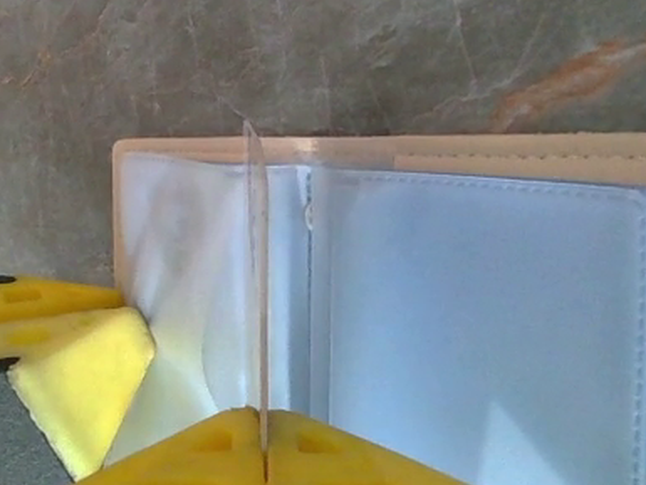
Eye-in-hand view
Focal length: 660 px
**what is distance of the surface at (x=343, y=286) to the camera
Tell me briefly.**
12.4 cm from the camera.

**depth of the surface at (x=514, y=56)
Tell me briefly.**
10.1 cm from the camera.

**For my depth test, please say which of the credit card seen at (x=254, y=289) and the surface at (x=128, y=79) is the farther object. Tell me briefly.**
I think the surface at (x=128, y=79).

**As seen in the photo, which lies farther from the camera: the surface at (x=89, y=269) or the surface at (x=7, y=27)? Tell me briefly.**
I think the surface at (x=7, y=27).

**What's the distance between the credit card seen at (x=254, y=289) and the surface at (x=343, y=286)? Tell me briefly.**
About 2.4 cm.

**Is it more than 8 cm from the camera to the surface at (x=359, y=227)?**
Yes.

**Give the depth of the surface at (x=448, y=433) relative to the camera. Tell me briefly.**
It's roughly 11.0 cm from the lens.

